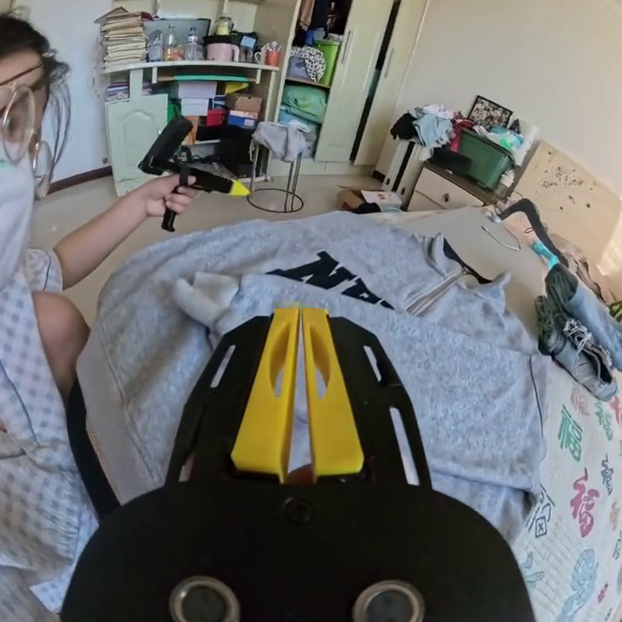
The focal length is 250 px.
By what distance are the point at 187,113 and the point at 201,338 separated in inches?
91.67

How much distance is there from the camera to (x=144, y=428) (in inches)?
8.07

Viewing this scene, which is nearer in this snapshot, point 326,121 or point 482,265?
point 482,265

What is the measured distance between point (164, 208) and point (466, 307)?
622 millimetres

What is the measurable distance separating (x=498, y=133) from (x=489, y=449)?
2326 mm

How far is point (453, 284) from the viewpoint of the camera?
53.5 cm

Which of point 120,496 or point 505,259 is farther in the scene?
point 505,259

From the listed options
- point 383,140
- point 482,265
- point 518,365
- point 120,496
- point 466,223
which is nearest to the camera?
point 120,496

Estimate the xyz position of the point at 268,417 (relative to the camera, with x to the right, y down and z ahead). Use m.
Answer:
(-0.012, 0.031, 0.070)

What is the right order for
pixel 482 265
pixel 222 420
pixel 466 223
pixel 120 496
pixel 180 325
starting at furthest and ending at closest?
pixel 466 223 > pixel 482 265 > pixel 180 325 > pixel 120 496 > pixel 222 420

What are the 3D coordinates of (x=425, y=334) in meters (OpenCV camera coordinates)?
(0.192, 0.038, 0.402)

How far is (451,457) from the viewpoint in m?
0.264

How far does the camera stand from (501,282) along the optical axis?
1.663 feet

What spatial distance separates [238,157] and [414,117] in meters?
1.556

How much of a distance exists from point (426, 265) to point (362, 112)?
2.544m

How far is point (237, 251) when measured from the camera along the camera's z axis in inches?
17.97

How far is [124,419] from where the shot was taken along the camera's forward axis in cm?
20.5

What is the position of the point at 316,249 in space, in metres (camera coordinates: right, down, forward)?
(0.013, -0.126, 0.509)

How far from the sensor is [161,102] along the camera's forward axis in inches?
49.87

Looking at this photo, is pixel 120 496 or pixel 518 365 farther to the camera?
pixel 518 365

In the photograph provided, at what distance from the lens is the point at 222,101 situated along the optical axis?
1.757 meters

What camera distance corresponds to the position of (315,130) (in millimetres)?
2141

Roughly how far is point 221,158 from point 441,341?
252.6 centimetres
